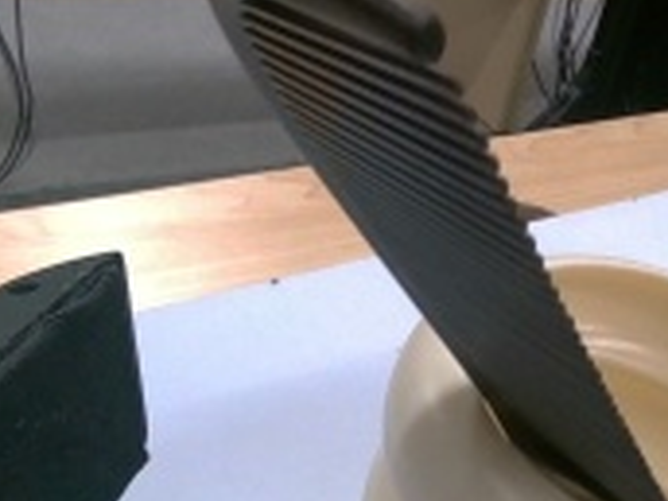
Any idea how far the spot at (421,200) is from the point at (631,297) (cm)? Reply in plain English.
=> About 11.9 cm.
Find the distance between the spot at (421,200) and the camera. In cm, please. Reply in plain English.
=> Roughly 8.7 cm from the viewpoint.
Which of the point at (592,207) and the point at (483,5) is the camera farther from? Reply in plain English.
=> The point at (483,5) sits farther back.
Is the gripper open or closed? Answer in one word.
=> Open
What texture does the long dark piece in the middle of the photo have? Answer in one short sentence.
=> It has a row of parallel ridges.
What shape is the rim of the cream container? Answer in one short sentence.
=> The rim is round.
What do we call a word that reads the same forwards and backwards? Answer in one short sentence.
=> It is called a palindrome.
